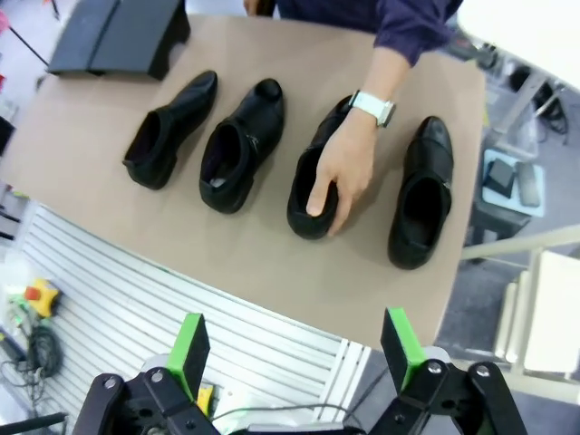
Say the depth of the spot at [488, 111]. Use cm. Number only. 134.4
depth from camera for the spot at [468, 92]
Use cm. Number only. 56.1
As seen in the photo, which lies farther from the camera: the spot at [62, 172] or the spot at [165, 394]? spot at [62, 172]
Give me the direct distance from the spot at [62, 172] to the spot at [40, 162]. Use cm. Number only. 11.7
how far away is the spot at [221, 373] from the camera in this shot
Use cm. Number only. 61.9
